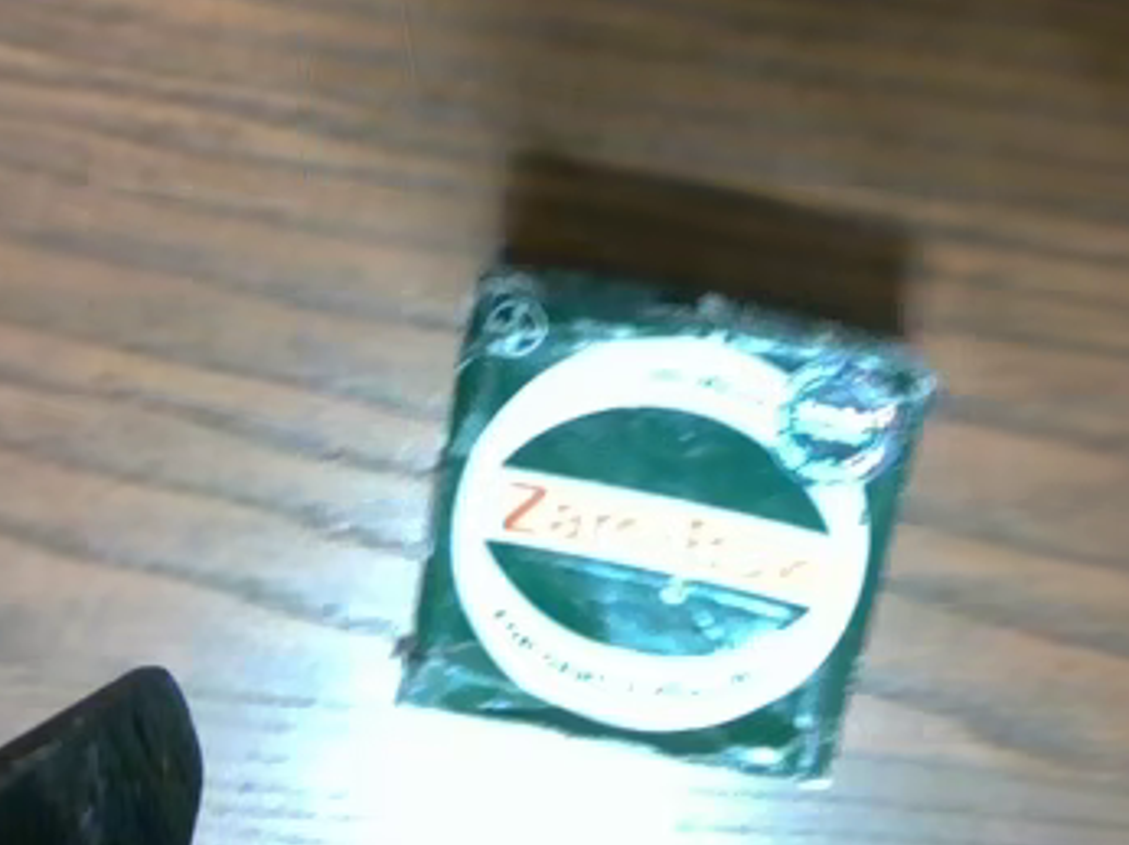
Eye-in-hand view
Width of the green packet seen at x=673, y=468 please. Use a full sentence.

A gripper closing on the green packet seen at x=673, y=468 needs an opening of about 6.0 cm.

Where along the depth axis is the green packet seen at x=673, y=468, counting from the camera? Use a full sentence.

The distance between the camera and the green packet seen at x=673, y=468 comes out to 14.0 cm.

